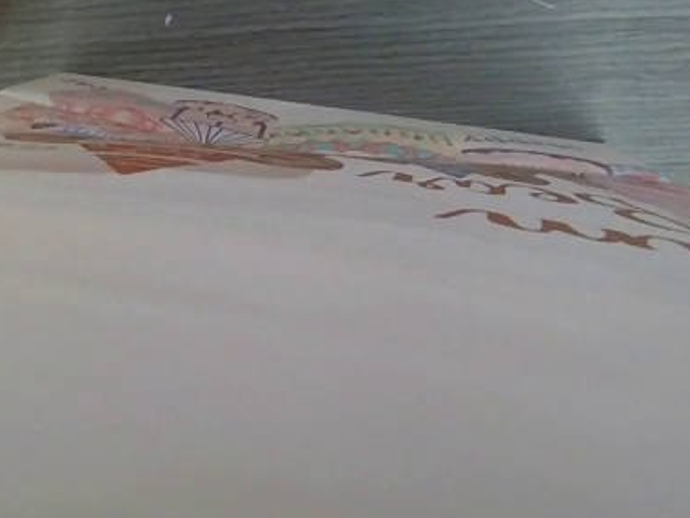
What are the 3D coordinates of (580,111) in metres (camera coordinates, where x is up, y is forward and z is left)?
(0.053, 0.269, -0.084)

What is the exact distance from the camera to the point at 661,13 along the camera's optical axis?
257 millimetres

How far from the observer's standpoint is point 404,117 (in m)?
0.270

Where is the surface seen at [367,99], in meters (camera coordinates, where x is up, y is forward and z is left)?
(0.059, 0.267, -0.008)

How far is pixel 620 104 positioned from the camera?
26.8 cm

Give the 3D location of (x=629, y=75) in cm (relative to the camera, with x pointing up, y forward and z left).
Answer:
(6.4, 26.4, -9.9)

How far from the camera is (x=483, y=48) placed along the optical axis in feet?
0.856

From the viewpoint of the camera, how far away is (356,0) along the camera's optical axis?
0.255m

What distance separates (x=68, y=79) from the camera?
25.8 centimetres

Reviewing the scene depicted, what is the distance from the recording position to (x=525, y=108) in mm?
269

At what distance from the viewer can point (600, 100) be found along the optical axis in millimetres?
268

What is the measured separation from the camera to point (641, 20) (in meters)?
0.258
